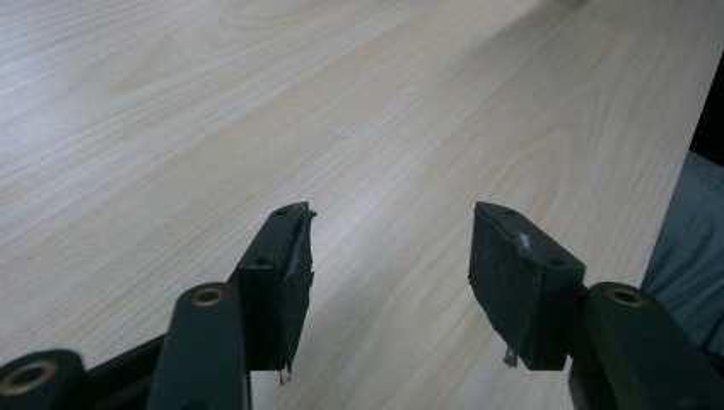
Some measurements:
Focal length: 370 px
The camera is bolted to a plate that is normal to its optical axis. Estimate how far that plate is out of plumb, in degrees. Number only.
56
